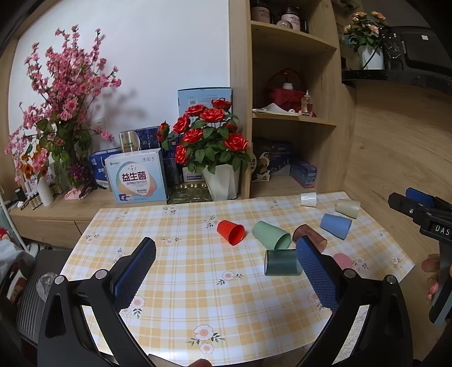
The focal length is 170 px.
Which way should I push the blue cup at column 338, row 226 to get it closer to the red cup at column 233, row 232: left or right, from the camera's view?
left
From this camera angle, which side of the red cup at column 233, row 232 should you avoid searching to find the blue cup at column 338, row 226: right or left?
left
In the camera's image, would moving the beige cup at column 349, row 208 straight to the left head it toward the green cup at column 273, row 237?
yes
If the beige cup at column 349, row 208 were moved slightly rightward in the frame, would it get farther from the green cup at column 273, row 237 in the image?
yes
